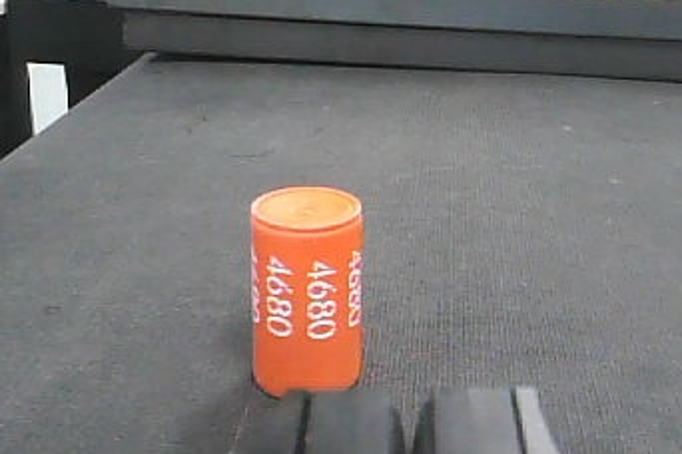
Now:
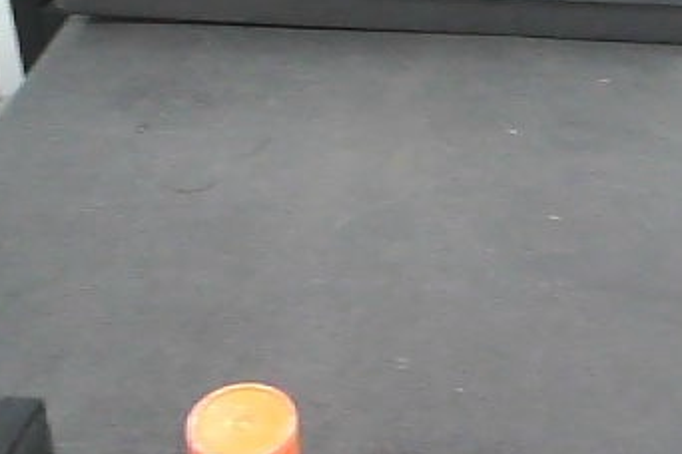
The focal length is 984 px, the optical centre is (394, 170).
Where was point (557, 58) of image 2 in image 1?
[607, 88]
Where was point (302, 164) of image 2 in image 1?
[356, 143]
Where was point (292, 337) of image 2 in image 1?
hidden
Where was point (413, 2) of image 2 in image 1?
[465, 39]
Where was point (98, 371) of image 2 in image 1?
[149, 262]
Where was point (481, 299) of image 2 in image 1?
[543, 229]
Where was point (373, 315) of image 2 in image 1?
[432, 235]
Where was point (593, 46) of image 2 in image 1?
[642, 82]
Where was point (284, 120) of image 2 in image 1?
[338, 118]
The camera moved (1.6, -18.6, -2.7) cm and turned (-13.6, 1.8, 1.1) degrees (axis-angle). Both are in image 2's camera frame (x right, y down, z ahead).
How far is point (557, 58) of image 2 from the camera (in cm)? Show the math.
Same point in image 1: (607, 88)
Lens distortion: small
With the camera's turn undone = (607, 88) rotated by (13.6, -1.8, -1.1) degrees = (581, -159)
Disparity in y = -159 − 58 = -217 px
Pixels from centre = -159 − 170 = -329 px
Depth = (focal length × move down − pixels from centre × move ahead) / disparity = (984 × (-18.6) − (-329) × (-2.7)) / (-217) = (-18302.4 − 888.3) / (-217) = -19190.7 / (-217) = 88.4 cm
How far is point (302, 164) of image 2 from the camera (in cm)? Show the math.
Same point in image 1: (356, 143)
Lens distortion: small
With the camera's turn undone = (356, 143) rotated by (13.6, -1.8, -1.1) degrees = (320, -96)
Disparity in y = -96 − 164 = -260 px
Pixels from centre = -96 − 170 = -266 px
Depth = (focal length × move down − pixels from centre × move ahead) / disparity = (984 × (-18.6) − (-266) × (-2.7)) / (-260) = (-18302.4 − 718.2) / (-260) = -19020.6 / (-260) = 73.2 cm
